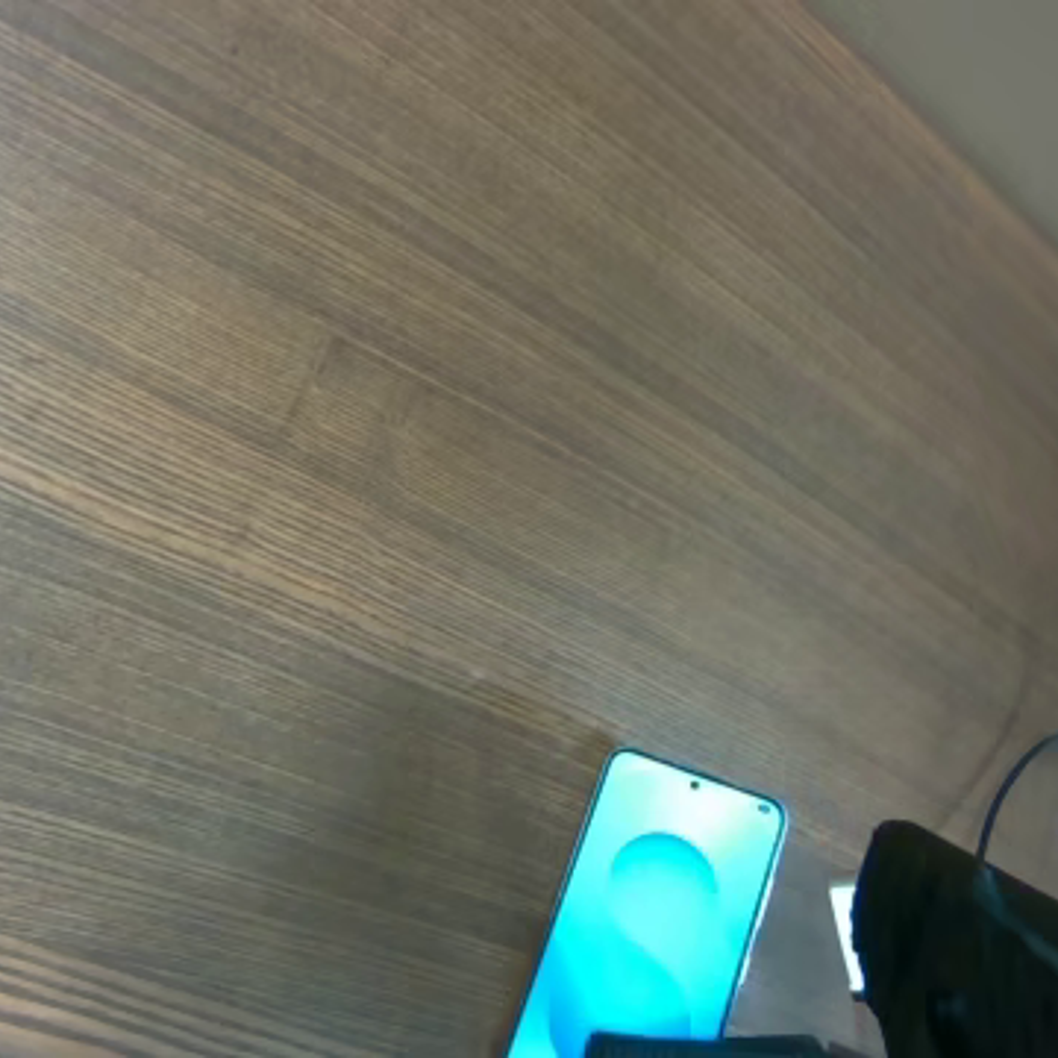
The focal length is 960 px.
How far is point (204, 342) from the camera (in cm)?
32.3
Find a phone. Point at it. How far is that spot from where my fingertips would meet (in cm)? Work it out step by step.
Where the fingertips would meet: pixel (400, 869), depth: about 9.5 cm
Phone: pixel (665, 886), depth: about 35.2 cm
Ahead = object depth - fingertip depth = 35.2 - 9.5 = 25.7 cm
Right of the fingertips: about 9.6 cm
Down from the fingertips: about 9.8 cm
Total distance = sqrt(ahead^2 + right^2 + down^2) = sqrt(25.7^2 + 9.6^2 + 9.8^2) = 29.1 cm
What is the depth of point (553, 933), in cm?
36.0
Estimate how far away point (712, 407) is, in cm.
42.5
